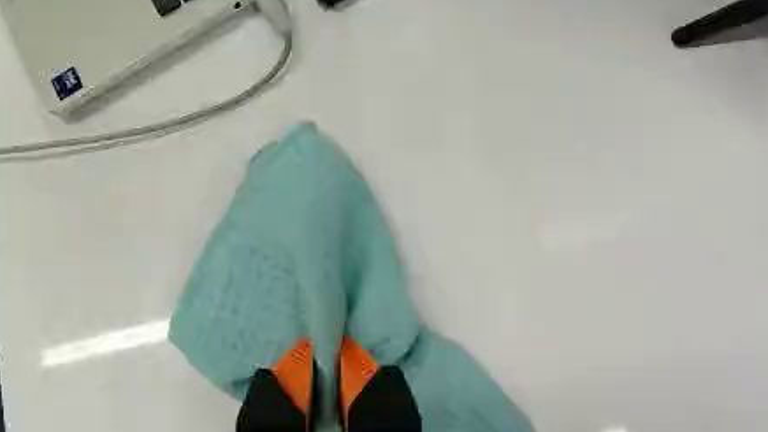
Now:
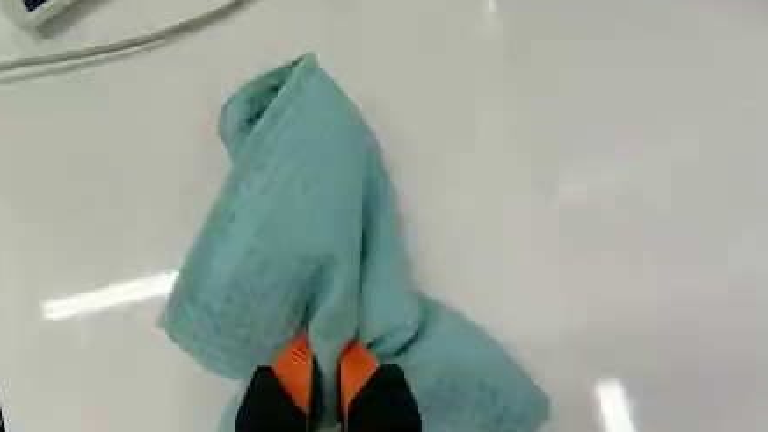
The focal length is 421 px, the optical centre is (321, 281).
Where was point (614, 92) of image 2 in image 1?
[586, 173]
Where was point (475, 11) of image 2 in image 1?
[459, 103]
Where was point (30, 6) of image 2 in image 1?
[62, 95]
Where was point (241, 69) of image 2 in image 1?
[251, 151]
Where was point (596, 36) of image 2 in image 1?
[567, 124]
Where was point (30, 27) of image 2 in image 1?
[62, 113]
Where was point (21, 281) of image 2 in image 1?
[40, 344]
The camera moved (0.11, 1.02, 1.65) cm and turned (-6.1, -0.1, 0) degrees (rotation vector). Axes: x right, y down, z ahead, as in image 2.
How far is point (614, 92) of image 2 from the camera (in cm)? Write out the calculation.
In image 1: (586, 173)
Lens distortion: small
Without the rotation = (586, 173) rotated by (6.1, 0.1, 0) degrees = (596, 124)
Parallax in y = 124 - 92 = 32 px
Pixels from centre = 124 - 281 = -157 px
Depth = (focal length × move down - pixels from centre × move ahead) / parallax = (421 × 1.02 - (-157) × 1.65) / 32 = (429.42 - (-259.05)) / 32 = 688.47 / 32 = 21.5 cm
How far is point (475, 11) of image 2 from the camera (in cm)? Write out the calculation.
In image 1: (459, 103)
Lens distortion: small
Without the rotation = (459, 103) rotated by (6.1, 0.1, 0) degrees = (467, 47)
Parallax in y = 47 - 11 = 36 px
Pixels from centre = 47 - 281 = -234 px
Depth = (focal length × move down - pixels from centre × move ahead) / parallax = (421 × 1.02 - (-234) × 1.65) / 36 = (429.42 - (-386.1)) / 36 = 815.52 / 36 = 22.7 cm
